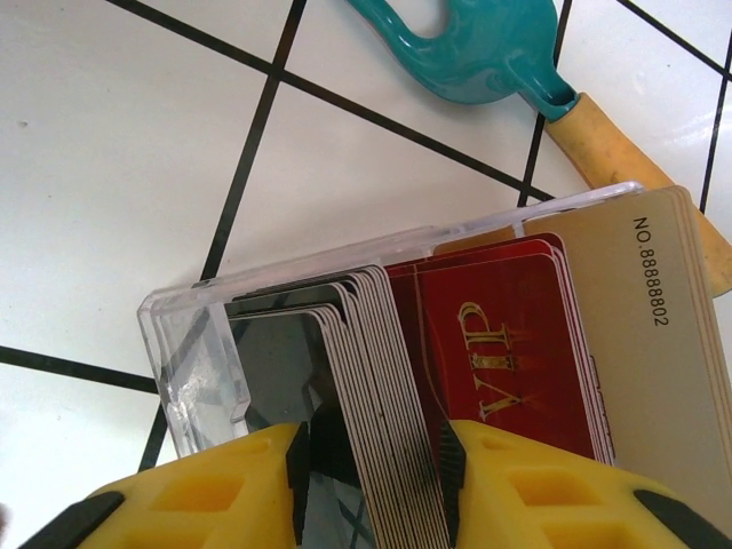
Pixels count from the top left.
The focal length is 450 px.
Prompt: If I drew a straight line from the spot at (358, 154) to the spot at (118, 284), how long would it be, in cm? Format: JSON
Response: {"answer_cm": 8.2}

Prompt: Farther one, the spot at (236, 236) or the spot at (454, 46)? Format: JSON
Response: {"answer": "spot at (454, 46)"}

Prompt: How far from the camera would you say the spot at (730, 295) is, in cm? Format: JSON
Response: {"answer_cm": 21.5}

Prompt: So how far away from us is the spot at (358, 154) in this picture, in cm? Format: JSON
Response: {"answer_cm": 14.8}

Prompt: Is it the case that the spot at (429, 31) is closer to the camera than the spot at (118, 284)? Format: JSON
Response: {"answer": false}

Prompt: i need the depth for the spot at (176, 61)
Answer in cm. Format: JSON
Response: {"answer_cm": 12.9}

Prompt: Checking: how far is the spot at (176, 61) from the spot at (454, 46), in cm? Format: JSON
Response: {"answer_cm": 9.0}

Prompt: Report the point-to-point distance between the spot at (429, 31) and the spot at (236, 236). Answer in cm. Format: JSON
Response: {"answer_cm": 9.9}

